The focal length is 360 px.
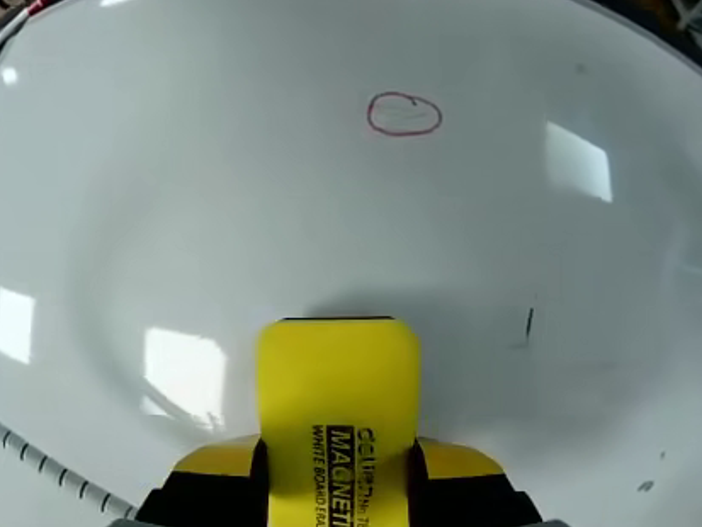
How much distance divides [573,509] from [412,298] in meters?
0.146

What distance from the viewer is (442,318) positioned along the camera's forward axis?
0.142m

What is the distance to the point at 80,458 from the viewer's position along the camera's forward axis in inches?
5.19

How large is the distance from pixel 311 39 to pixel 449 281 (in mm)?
140

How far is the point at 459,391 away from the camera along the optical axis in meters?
0.137

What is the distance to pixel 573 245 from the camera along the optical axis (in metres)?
0.145

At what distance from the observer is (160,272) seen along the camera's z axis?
0.146 metres

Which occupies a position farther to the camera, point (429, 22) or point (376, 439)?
point (429, 22)

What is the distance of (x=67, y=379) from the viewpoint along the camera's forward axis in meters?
0.138

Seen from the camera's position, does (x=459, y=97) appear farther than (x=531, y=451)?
Yes

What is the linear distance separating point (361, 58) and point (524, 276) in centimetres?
13.0

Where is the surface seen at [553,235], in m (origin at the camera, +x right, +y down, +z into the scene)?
(0.093, -0.014, 0.146)

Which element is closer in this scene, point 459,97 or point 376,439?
point 376,439

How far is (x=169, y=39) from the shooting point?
16.6cm

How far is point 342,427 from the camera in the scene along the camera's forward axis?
9.0cm

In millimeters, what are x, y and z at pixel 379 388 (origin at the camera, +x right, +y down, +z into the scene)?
(8, 34, 92)

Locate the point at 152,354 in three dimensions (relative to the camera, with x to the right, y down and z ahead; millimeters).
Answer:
(-90, 40, 141)

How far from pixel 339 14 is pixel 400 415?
7.71 inches

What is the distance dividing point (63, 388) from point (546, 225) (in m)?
0.258

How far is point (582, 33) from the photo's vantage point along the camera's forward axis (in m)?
0.165

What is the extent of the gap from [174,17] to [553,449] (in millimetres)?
322
